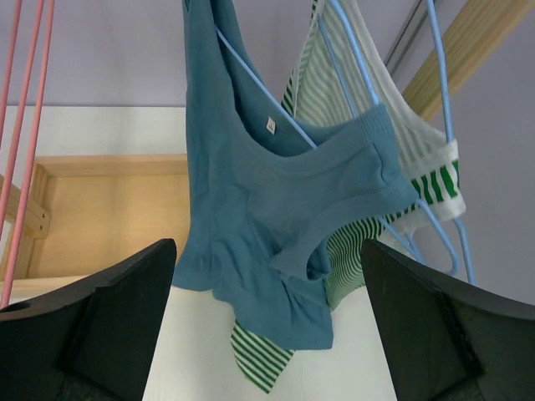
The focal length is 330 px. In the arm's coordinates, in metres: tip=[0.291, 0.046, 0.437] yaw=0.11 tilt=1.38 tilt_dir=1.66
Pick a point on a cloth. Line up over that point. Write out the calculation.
Cloth: pixel (314, 98)
Where the gripper would land: (243, 346)
Error right in the image: about 0.066 m
Error up in the image: about 0.231 m
Image right, in the arm's axes = (cos(yaw), sin(yaw)) = (cos(0.11), sin(0.11)) = (0.994, 0.110)
Image up, in the arm's axes = (-sin(yaw), cos(yaw)) = (-0.110, 0.994)
Move = error right * image right + error up * image up = 0.066 * (0.994, 0.110) + 0.231 * (-0.110, 0.994) = (0.040, 0.237) m
Goal = tip + move = (0.291, 0.046) + (0.040, 0.237) = (0.331, 0.283) m
Length of the move = sqrt(0.040^2 + 0.237^2) = 0.240 m
Lined up to begin with (within 0.02 m)? 0.240 >= 0.02, so no
